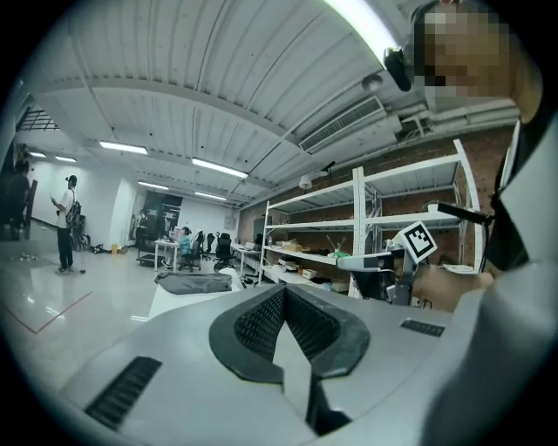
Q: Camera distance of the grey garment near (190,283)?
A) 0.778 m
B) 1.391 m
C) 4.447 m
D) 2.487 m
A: A
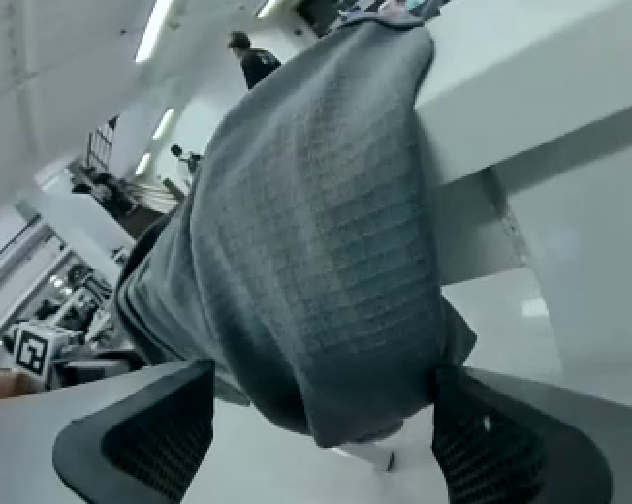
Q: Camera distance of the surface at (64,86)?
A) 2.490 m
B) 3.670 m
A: A
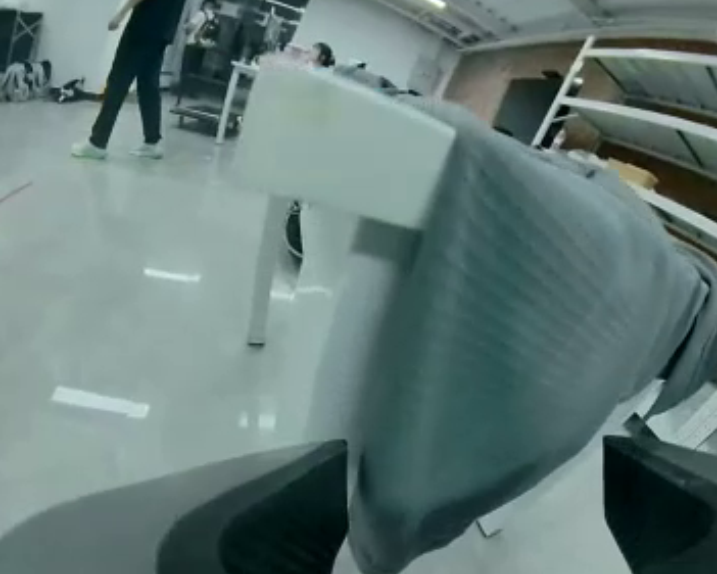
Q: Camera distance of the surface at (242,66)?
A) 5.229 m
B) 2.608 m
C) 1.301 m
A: B
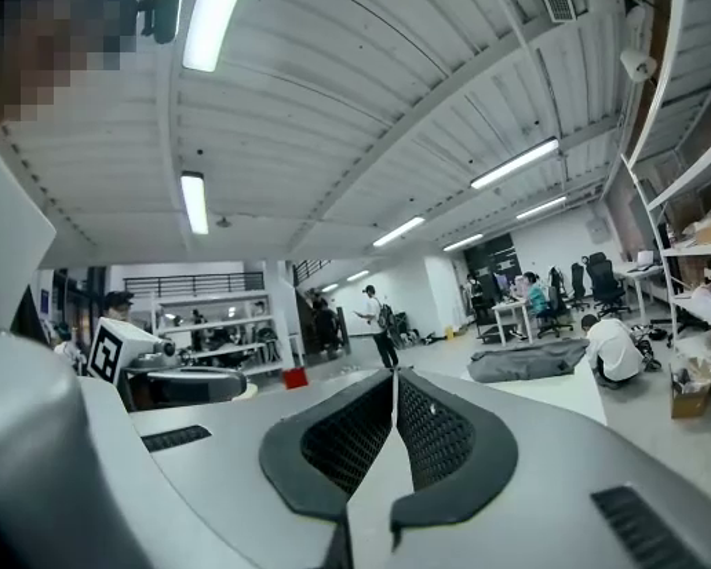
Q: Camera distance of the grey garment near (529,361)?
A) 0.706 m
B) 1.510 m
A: A
